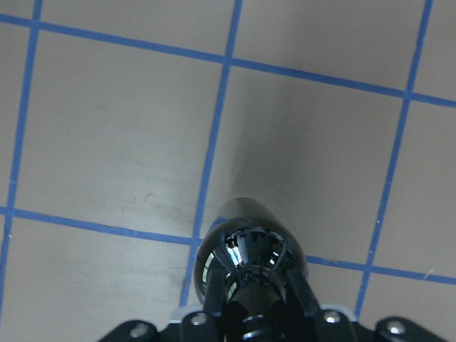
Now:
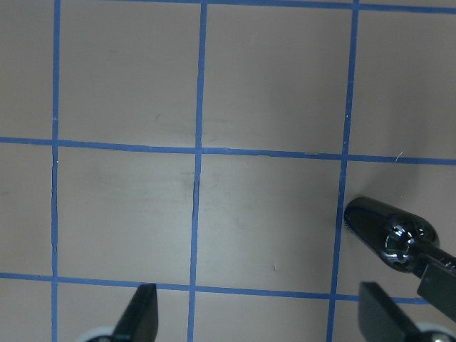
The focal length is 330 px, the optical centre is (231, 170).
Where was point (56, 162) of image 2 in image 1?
[8, 236]
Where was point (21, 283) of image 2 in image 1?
out of view
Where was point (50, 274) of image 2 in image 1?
out of view
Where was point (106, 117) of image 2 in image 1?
[81, 187]
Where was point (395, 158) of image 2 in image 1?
[424, 275]
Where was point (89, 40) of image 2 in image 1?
[69, 86]
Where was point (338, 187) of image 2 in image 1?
[356, 302]
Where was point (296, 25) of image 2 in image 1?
[334, 106]
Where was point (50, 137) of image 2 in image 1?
[4, 204]
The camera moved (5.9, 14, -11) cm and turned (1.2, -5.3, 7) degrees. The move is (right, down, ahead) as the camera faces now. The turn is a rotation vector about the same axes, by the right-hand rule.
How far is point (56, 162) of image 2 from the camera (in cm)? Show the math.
In image 1: (8, 236)
Lens distortion: small
Corrected for the turn = (8, 236) rotated by (-1.2, 5.3, -7) degrees = (58, 263)
Disparity in y = 263 - 162 = 101 px
Pixels from centre = 263 - 170 = 93 px
Depth = (focal length * move down - pixels from centre * move ahead) / disparity = (330 * 14 - 93 * (-11)) / 101 = (4620 - (-1023)) / 101 = 5643 / 101 = 55.9 cm
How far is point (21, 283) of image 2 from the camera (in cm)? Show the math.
In image 1: out of view, so can't triangulate
Depth: about 57.6 cm
